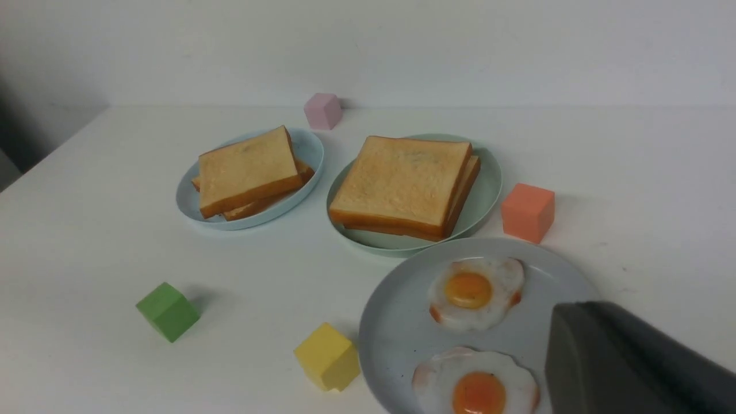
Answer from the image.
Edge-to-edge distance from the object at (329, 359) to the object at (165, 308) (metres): 0.142
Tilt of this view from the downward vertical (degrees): 51
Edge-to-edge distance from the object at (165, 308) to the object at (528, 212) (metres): 0.298
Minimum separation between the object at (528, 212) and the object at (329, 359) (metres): 0.179
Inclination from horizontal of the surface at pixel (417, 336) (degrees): 1
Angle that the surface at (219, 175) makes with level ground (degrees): 1
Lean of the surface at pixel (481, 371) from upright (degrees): 82
